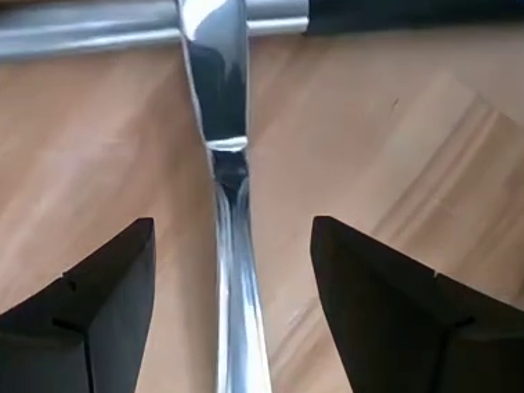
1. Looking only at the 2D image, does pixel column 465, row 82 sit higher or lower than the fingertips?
higher
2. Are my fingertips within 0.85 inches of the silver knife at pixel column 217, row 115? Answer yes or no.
no
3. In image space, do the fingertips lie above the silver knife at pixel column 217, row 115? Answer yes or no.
no
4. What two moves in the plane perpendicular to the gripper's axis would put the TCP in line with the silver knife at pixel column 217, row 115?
0.2 inches left / 0.8 inches up
